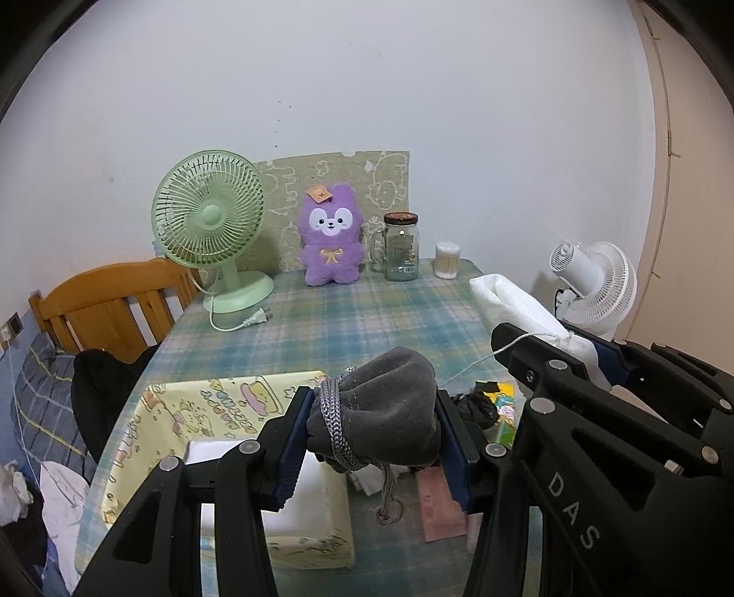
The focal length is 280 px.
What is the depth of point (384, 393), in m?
0.100
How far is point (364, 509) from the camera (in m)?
0.221
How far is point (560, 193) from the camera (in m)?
0.645
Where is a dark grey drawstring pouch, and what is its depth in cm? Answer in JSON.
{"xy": [373, 413], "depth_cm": 9.7}
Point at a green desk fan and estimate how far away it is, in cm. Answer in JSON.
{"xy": [207, 204], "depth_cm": 38.2}
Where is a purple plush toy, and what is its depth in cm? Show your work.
Location: (330, 227)
Edge pixels: (327, 199), (336, 282)
Apparent size = sqrt((336 - 327)**2 + (282 - 199)**2) = 83 px
Actual size ~ 18.2 cm
Depth = focal length * actual size / apparent size = 280 * 18.2 / 83 = 61.4 cm
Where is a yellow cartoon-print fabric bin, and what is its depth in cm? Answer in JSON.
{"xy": [172, 415], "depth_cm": 23.8}
